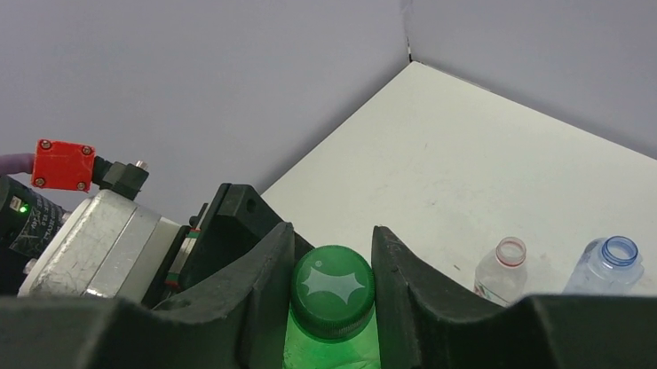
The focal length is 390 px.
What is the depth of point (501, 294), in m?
0.474
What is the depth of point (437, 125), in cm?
78.6
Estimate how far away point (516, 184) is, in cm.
66.2
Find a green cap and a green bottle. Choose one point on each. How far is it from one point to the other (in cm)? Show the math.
Green cap: pixel (333, 276), depth ≈ 12.6 cm
Green bottle: pixel (341, 303), depth ≈ 12.0 cm
Difference across the image ≈ 0.8 cm
Depth difference = 12.6 - 12.0 = 0.6 cm
Straight-line distance = √(difference across the image² + depth difference²) = √(0.8² + 0.6²) = 1.0 cm
